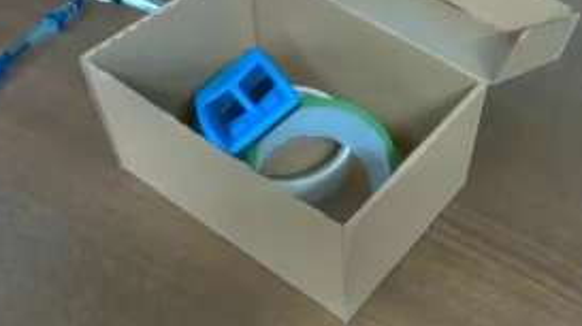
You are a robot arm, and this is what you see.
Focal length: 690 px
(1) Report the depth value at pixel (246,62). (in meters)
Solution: Approximately 0.428 meters
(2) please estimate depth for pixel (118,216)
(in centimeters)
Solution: Approximately 47.7 centimeters
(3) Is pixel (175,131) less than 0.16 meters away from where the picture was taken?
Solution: No
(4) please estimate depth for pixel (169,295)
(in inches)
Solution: Approximately 17.2 inches
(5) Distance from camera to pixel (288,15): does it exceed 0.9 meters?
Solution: No
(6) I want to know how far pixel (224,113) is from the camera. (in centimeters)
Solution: Approximately 41.6 centimeters
